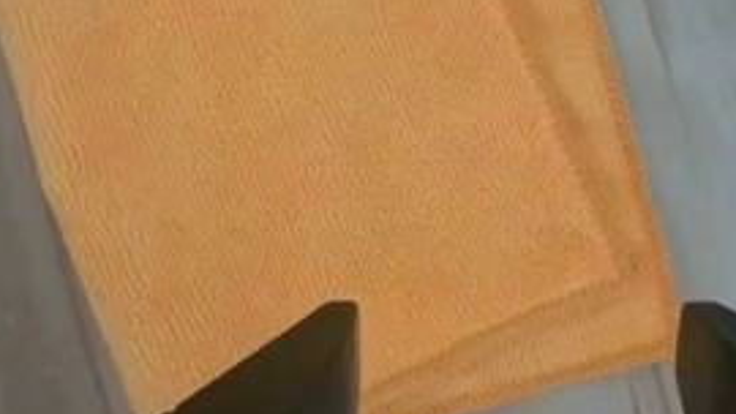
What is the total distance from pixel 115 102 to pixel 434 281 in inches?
3.91

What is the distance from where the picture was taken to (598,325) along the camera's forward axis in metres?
0.250

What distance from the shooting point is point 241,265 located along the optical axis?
244 mm

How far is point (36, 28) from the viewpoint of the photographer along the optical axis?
24.3 centimetres

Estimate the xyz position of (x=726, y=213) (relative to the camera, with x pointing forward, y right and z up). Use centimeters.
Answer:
(25.5, 10.6, -0.2)

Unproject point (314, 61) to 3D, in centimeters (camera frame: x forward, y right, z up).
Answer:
(24.8, -1.4, 4.1)

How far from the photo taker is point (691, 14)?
0.256 m

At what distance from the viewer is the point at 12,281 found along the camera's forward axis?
24.2cm

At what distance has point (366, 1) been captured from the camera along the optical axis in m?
0.249

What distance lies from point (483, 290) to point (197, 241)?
0.079 metres

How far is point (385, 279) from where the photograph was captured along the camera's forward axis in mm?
246

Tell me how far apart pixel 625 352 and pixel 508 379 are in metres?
0.035

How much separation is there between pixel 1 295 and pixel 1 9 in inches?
3.00

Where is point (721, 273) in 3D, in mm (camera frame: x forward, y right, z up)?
(254, 104, -20)

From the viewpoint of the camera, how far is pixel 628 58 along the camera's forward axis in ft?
0.835

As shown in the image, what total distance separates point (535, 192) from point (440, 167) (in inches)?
1.11

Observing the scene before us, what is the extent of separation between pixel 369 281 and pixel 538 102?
0.070m

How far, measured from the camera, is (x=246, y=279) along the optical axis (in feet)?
0.799
